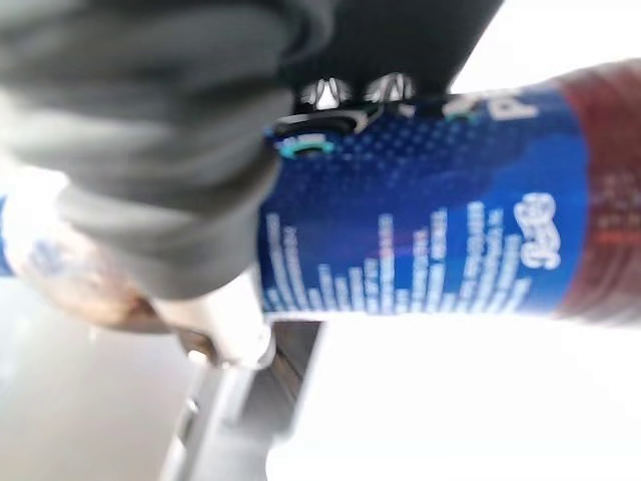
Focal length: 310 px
What's farther from the viewpoint: the spot at pixel 468,167 or the spot at pixel 136,137?
Answer:
The spot at pixel 468,167.
Looking at this photo, what's the depth of the spot at pixel 126,282?
Answer:
7.9 centimeters.
does the spot at pixel 145,238 sit further than 9 centimeters away from the lens
Yes or no?
Answer:
No.
what's the real distance the spot at pixel 468,167 to the spot at pixel 598,324
Answer:
4.7 centimeters.
How far is the spot at pixel 361,84 located from the spot at pixel 136,137?
Answer:
6.2 centimeters.
Say how far the spot at pixel 126,282 is from the spot at pixel 145,238.
Answer:
3.5 centimeters.
What is the depth value of the spot at pixel 374,184?
Answer:
7.9 centimeters.
